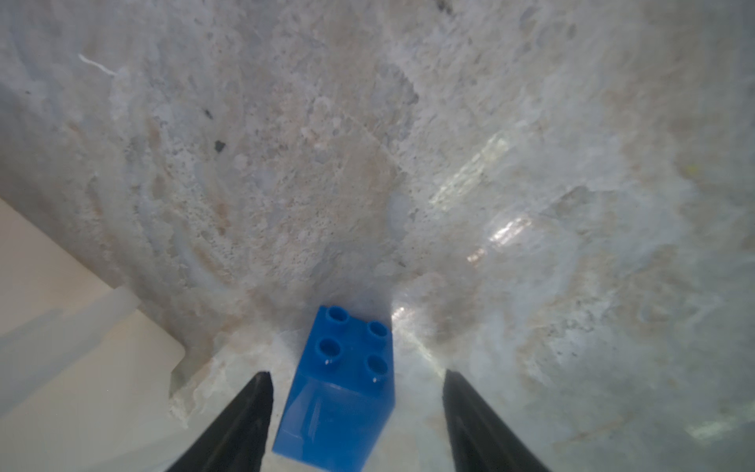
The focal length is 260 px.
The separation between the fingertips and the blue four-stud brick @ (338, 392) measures 2 centimetres.
